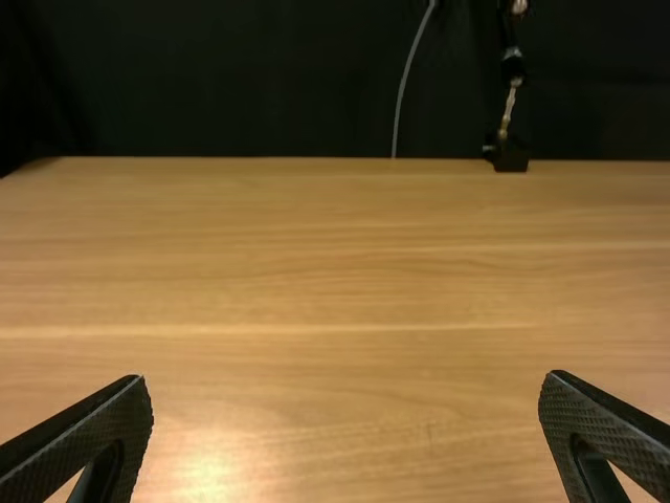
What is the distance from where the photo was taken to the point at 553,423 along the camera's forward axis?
0.076 metres

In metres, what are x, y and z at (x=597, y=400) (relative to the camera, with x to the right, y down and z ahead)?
(0.044, 0.026, 0.068)

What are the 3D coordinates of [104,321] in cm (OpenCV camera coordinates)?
(-18.0, 5.5, 31.2)

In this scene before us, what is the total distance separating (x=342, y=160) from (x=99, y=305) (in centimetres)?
37.7

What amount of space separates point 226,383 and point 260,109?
51.0 centimetres

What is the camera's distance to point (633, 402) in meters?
0.261

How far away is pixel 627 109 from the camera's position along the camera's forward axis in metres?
0.698

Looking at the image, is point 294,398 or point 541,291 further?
point 541,291

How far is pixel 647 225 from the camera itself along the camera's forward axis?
460 millimetres

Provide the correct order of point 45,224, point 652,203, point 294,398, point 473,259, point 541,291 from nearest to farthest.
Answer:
point 294,398 < point 541,291 < point 473,259 < point 45,224 < point 652,203

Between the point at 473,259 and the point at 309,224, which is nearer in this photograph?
the point at 473,259

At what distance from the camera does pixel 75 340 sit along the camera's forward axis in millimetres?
295

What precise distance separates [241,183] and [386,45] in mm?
316

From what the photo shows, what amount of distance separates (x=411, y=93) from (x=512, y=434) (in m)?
0.554

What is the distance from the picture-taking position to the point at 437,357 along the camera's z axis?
291 millimetres

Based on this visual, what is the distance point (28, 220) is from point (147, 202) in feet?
0.390

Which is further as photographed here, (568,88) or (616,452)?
(568,88)

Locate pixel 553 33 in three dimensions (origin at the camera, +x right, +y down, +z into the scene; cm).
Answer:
(33.7, -34.0, 63.6)

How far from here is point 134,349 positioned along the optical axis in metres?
0.290

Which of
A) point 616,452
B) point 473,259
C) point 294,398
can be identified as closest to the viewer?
point 616,452

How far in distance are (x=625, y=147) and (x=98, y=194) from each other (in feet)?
2.797

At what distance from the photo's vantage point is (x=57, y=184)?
51.0cm

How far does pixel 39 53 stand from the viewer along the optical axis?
0.603 metres
